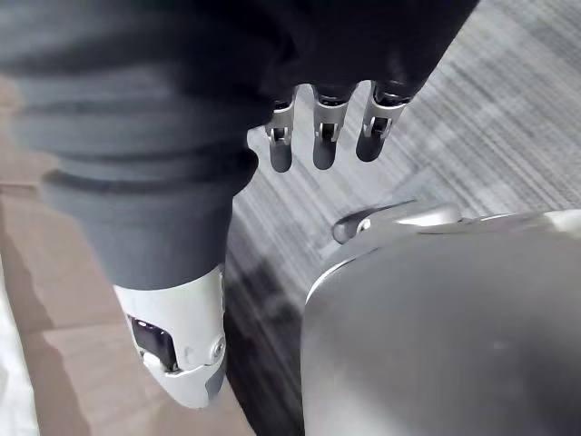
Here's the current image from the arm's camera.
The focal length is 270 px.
* **sensor-to-spot at pixel <332, 115> distance:** 158 mm
* **distance between the spot at pixel <245, 245> and the spot at pixel <245, 38>:** 686 mm
* **Euclidean the spot at pixel <105, 292>–the spot at pixel <249, 234>:** 338 mm
* **depth to the spot at pixel <245, 38>:** 47 mm
